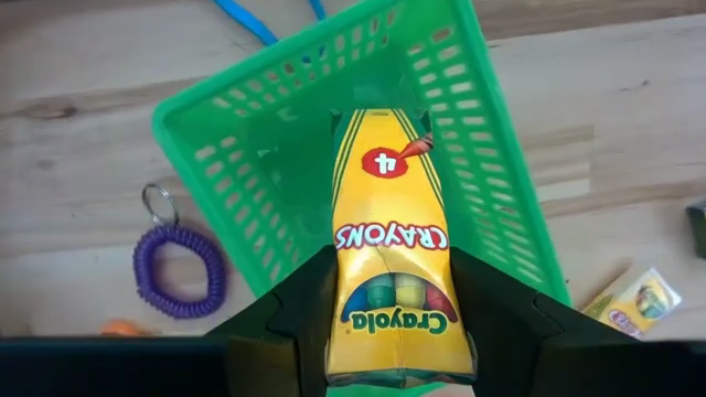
**Question:** How far into the scene is the yellow crayon packet located at (638, 298), counting from the camera, in inches? Leave out the unit.
**Answer:** 8.0

**Question:** How far into the scene is the green basket located at (395, 54), counting from the camera, in inches? Leave out the unit.
**Answer:** 6.6

**Question:** How far into the scene is the purple coil located at (168, 233), counting from the camera, in inches? Leave out the unit.
**Answer:** 7.3

**Question:** What's the minimum gripper opening that fits around the purple coil located at (168, 233), in inches? Leave out the unit.
**Answer:** 1.8

